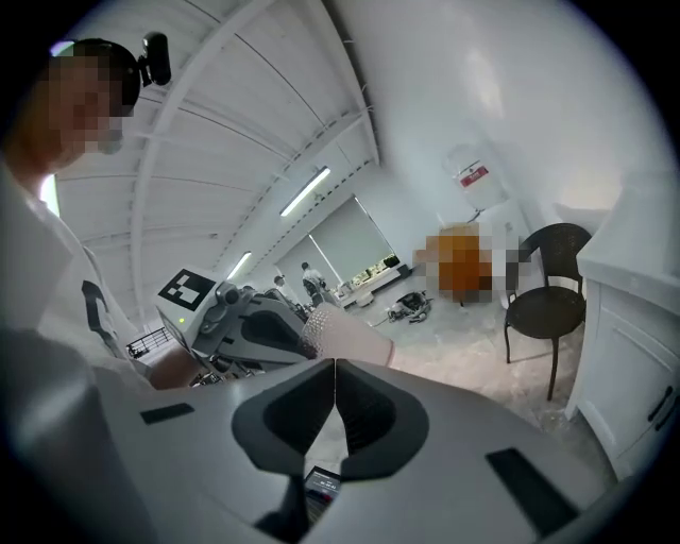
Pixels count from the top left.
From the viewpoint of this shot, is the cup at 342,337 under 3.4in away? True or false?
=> false
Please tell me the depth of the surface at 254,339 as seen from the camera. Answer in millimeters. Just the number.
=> 159
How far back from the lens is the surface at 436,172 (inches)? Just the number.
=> 63.2
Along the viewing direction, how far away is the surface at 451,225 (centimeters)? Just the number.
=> 226.4
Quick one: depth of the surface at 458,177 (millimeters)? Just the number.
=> 838
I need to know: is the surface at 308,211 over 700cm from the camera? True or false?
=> false
